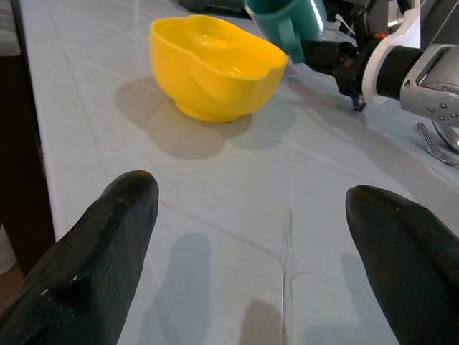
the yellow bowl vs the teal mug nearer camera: yellow bowl
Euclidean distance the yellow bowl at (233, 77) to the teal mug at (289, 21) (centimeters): 16.9
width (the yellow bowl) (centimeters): 10.0
